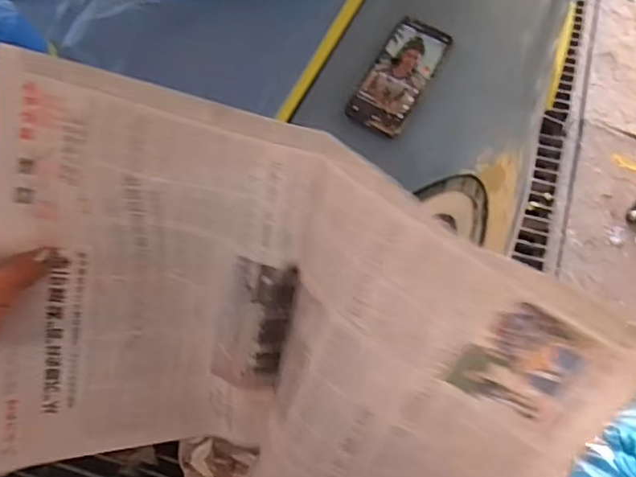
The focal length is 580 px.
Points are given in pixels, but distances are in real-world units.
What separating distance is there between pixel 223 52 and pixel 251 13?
6.5cm

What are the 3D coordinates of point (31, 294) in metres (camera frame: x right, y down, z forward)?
(-0.239, 0.046, 0.528)

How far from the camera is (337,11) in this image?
76.0 centimetres

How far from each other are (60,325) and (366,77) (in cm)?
44.0

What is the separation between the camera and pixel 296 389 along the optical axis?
51.3cm

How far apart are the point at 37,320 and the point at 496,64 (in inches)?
24.16

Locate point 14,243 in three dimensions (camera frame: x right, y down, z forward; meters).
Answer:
(-0.250, 0.003, 0.521)

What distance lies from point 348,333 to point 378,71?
396mm

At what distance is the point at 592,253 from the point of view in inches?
61.64

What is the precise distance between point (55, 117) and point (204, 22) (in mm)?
330

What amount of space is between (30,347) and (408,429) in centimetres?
33.8

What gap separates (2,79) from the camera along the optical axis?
48.1 centimetres

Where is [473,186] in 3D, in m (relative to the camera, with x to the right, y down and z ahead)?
(0.204, -0.068, 0.746)

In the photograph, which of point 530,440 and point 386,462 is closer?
point 530,440

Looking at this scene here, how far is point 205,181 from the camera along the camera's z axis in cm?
46.9

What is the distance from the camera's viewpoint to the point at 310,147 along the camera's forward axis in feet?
1.45

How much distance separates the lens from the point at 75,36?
752mm

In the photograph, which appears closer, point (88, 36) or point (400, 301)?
point (400, 301)

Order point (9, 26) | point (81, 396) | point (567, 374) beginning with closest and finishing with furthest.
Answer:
1. point (567, 374)
2. point (81, 396)
3. point (9, 26)

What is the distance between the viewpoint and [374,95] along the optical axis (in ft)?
2.37

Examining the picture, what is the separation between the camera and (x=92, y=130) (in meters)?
0.48

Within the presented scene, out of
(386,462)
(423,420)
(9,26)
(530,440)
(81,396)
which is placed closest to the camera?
(530,440)
